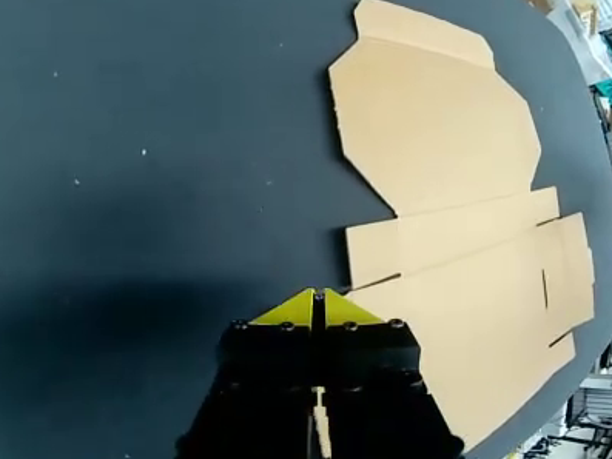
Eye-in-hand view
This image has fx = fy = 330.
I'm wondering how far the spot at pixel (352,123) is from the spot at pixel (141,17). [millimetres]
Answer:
about 157 mm
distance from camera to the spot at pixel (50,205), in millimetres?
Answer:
about 130 mm
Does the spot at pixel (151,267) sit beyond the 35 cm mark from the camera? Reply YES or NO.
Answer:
NO
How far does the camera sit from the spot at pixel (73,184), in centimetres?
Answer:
about 13.6 cm
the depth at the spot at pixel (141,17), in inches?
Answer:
about 6.0 in
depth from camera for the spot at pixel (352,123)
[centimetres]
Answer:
about 19.9 cm
